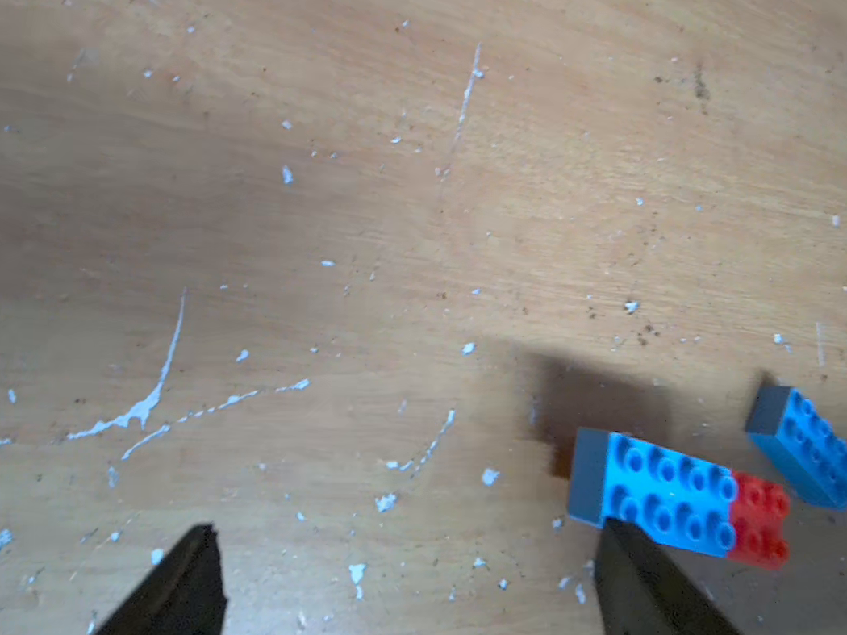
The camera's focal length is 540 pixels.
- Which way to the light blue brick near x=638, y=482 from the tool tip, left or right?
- right
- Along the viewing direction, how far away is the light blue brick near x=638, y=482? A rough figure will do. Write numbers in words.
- twenty centimetres
